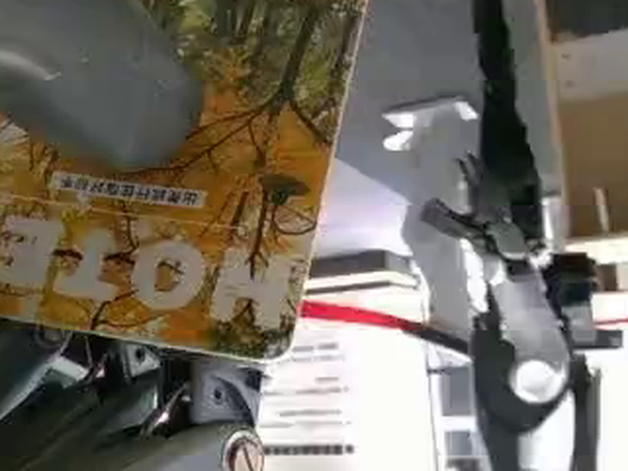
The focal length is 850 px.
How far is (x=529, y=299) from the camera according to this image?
1.761 metres

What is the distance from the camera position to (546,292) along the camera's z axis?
6.072 ft

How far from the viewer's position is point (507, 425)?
1765mm

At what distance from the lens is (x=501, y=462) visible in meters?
1.798

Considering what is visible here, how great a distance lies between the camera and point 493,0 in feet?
7.036

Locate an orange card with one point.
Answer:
(245, 171)
